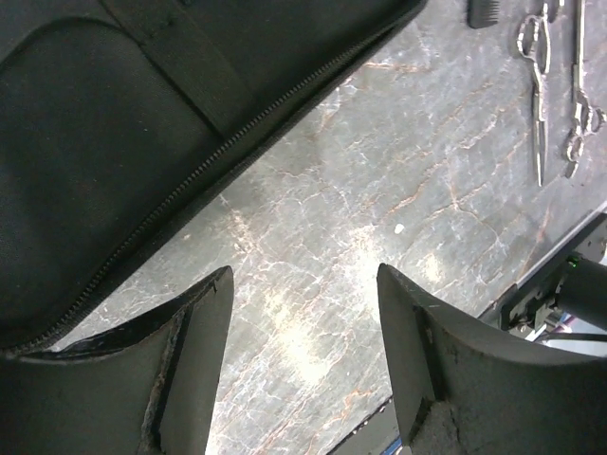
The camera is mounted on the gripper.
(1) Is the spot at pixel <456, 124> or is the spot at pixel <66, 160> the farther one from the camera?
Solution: spot at pixel <456, 124>
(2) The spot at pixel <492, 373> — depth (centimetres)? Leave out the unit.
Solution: 5.8
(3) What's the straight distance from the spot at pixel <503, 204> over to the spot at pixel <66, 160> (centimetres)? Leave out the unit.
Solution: 30.3
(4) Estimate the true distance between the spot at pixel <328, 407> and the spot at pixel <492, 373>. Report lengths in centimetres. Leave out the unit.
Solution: 23.4
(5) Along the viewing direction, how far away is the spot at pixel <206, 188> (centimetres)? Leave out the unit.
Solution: 14.0
